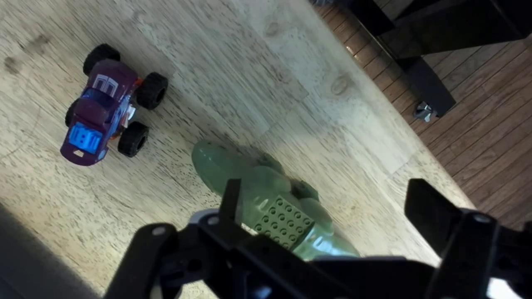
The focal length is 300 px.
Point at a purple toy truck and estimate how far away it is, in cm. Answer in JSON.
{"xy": [98, 108], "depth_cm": 19.6}
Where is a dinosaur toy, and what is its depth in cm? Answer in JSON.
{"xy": [266, 185], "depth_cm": 20.8}
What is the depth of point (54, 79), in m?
0.239
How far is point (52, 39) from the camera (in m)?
0.232
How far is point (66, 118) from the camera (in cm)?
21.4
